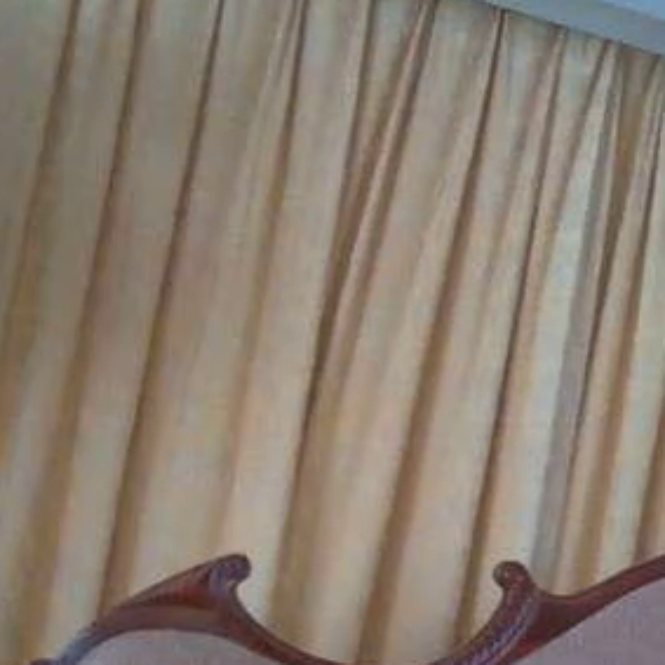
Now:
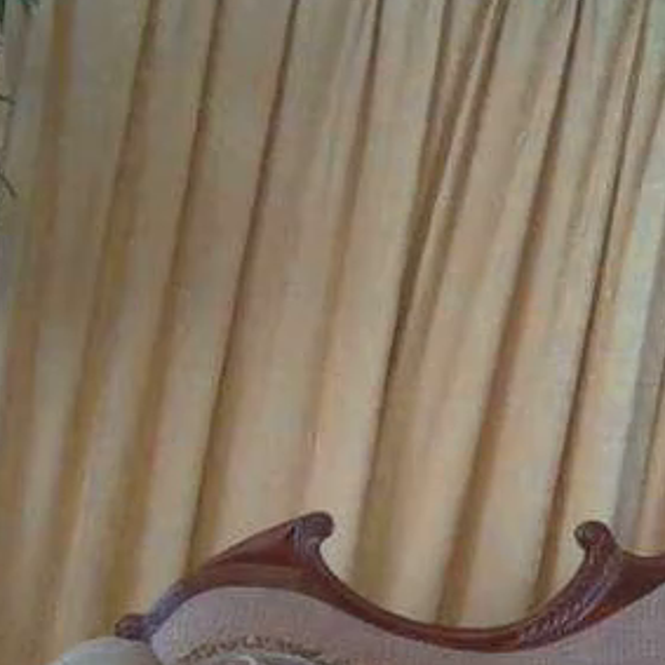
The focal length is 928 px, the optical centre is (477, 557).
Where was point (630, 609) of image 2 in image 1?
[548, 648]
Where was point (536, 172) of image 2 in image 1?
[454, 219]
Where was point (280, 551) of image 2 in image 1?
[196, 593]
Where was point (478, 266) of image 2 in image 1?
[396, 309]
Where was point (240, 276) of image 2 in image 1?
[156, 315]
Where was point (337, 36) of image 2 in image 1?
[255, 82]
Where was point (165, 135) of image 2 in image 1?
[79, 174]
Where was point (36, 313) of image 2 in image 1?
out of view
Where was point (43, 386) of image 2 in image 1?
out of view
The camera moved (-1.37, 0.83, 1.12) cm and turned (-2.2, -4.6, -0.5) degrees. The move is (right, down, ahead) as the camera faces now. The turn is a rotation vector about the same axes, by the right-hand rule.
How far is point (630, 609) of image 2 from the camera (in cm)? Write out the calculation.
In image 1: (548, 648)
Lens distortion: small
With the camera's turn undone = (548, 648) rotated by (2.2, 4.6, 0.5) degrees = (623, 614)
Disparity in x = 623 - 630 = -7 px, too small to triangulate
Depth by eye: about 190.4 cm
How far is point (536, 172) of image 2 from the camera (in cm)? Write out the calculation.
In image 1: (454, 219)
Lens distortion: small
With the camera's turn undone = (454, 219) rotated by (2.2, 4.6, 0.5) degrees = (532, 178)
Disparity in y = 178 - 172 = 6 px, too small to triangulate
Depth by eye: about 230.0 cm
